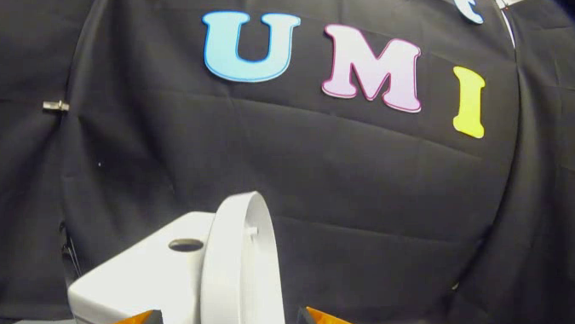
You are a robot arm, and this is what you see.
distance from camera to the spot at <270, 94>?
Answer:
around 34.1 inches
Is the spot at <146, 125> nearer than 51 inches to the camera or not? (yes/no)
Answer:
yes
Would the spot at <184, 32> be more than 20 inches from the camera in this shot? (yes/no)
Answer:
yes
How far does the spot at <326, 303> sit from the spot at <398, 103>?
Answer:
around 35.5 inches
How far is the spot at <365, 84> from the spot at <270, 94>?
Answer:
around 12.7 inches
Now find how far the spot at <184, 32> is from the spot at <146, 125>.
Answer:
around 16.5 inches
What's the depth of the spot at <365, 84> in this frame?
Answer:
around 34.5 inches
